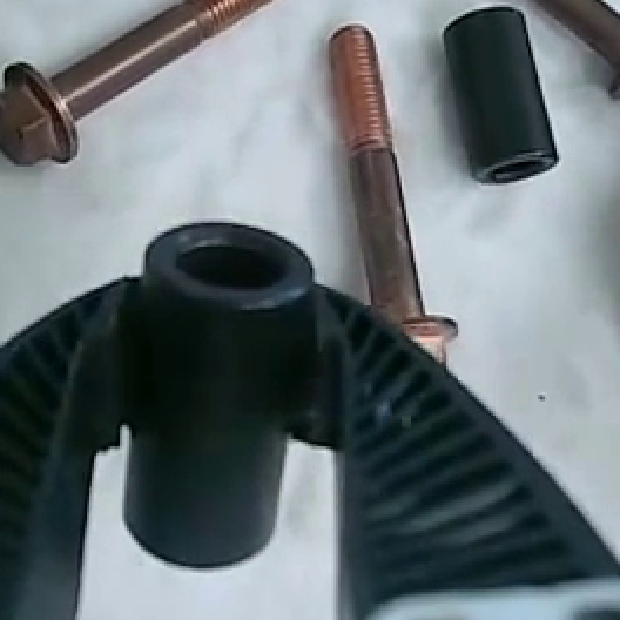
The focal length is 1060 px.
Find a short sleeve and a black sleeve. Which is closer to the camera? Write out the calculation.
Short sleeve: at (501, 92), depth ≈ 22.0 cm
Black sleeve: at (219, 414), depth ≈ 12.3 cm
Compare the depths: 12.3 < 22.0
Closer: black sleeve
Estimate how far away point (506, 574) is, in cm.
8.4
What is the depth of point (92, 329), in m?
0.120
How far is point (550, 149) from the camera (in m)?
0.218
